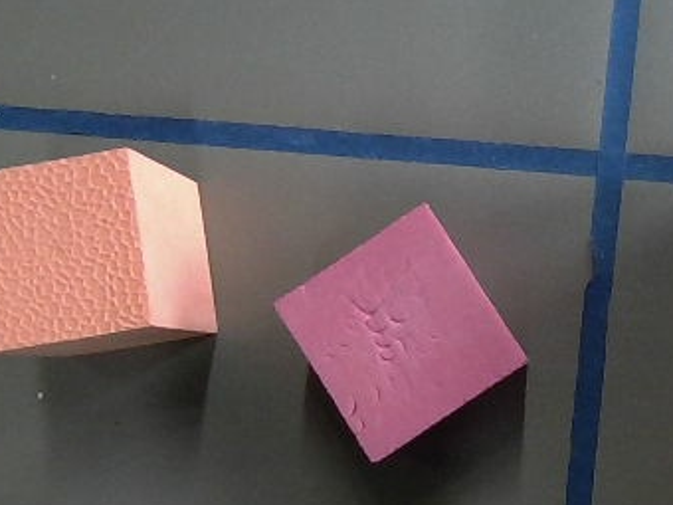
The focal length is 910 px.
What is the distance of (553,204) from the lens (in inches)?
13.50

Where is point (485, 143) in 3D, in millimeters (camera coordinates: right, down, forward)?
(57, -42, 351)

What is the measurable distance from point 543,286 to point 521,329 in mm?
18

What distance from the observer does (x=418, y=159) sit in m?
0.356

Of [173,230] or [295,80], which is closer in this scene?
[173,230]

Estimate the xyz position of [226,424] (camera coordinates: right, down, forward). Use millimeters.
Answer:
(-43, 67, 360)

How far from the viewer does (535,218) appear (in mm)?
344

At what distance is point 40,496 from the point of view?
373 millimetres

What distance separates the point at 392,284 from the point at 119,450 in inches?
5.66

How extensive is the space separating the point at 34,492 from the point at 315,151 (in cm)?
17.5

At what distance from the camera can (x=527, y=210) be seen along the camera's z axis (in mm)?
345

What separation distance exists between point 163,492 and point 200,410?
0.035 m

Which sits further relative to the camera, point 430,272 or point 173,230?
point 173,230

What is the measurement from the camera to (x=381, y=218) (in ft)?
1.169

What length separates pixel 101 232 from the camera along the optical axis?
313 mm

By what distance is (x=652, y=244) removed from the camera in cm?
33.3

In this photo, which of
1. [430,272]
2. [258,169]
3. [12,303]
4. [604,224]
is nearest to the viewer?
[430,272]

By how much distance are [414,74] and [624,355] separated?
13.5 centimetres

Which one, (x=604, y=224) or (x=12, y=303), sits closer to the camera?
(x=12, y=303)

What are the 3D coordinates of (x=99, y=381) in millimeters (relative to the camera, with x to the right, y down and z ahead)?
(-93, 51, 373)

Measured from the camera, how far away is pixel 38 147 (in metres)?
0.388

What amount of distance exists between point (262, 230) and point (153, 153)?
54 millimetres

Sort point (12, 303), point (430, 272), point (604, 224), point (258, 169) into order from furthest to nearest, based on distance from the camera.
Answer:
point (258, 169)
point (604, 224)
point (12, 303)
point (430, 272)
